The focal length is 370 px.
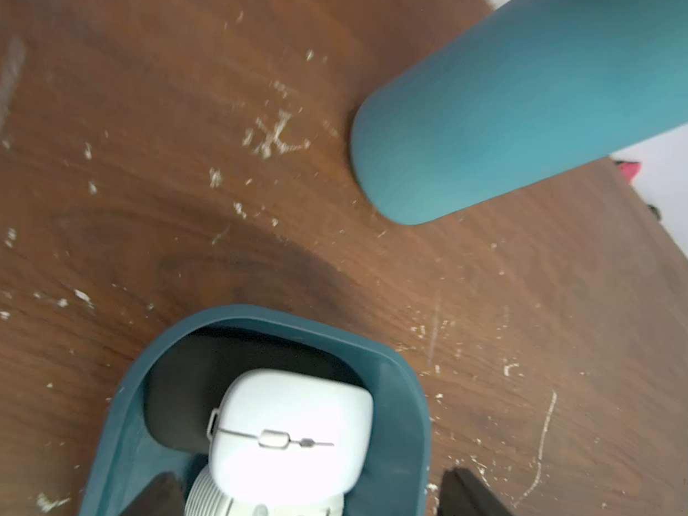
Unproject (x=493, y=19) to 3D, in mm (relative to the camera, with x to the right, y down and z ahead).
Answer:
(72, -110, 200)

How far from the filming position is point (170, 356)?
16.9 centimetres

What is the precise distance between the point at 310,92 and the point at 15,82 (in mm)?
168

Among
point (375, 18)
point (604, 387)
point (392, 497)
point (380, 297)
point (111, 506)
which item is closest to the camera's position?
point (111, 506)

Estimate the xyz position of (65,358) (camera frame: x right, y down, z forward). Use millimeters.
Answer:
(-132, 45, 162)

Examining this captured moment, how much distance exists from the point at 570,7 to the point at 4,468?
0.301 meters

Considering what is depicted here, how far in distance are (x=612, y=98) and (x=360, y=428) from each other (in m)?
0.180

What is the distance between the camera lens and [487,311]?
0.361m

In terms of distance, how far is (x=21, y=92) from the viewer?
0.164m

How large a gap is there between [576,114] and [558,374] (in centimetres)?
32.6

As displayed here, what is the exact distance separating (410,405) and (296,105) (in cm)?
19.3

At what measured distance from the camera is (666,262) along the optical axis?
0.654 metres

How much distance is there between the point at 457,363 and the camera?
328 mm

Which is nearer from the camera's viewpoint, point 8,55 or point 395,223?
point 8,55

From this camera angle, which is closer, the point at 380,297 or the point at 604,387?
the point at 380,297

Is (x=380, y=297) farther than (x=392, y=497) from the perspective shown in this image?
Yes

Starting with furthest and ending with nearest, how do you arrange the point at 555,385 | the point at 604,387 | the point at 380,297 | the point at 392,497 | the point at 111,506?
the point at 604,387, the point at 555,385, the point at 380,297, the point at 392,497, the point at 111,506

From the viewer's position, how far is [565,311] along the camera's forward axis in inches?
17.50

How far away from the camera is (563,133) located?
0.612ft

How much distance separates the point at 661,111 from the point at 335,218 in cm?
16.8

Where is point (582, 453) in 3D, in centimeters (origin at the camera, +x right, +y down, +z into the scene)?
(26.2, 20.5, 43.7)

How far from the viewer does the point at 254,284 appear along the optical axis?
0.736ft

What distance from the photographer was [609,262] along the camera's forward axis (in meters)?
0.528
